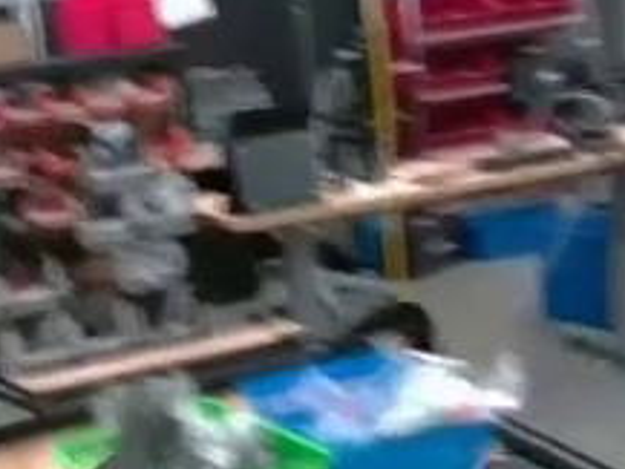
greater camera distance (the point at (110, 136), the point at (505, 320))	point at (505, 320)
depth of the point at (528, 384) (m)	3.2
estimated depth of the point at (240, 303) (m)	3.8
